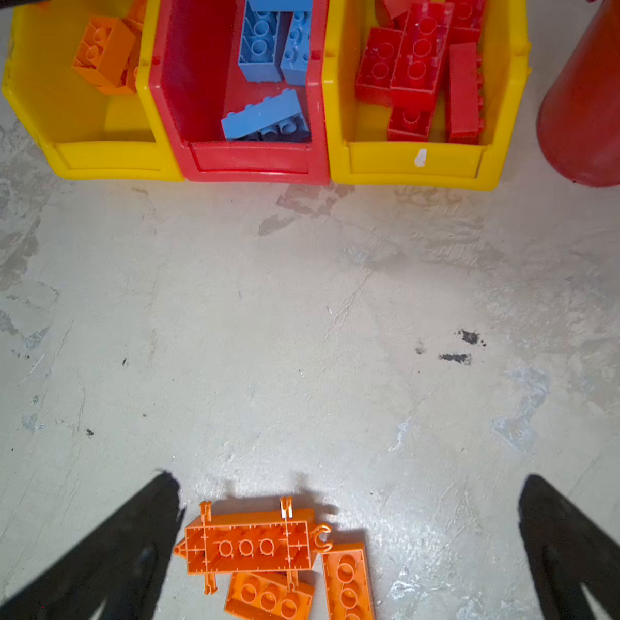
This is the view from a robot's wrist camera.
Seen from the hand camera, aiming at the flat orange plate at (248,548) calls for a shift down.
The axial distance from the jaws to the flat orange plate at (248,548) is 92 millimeters.
To reach the flat orange plate at (248,548), the hand has to go left.
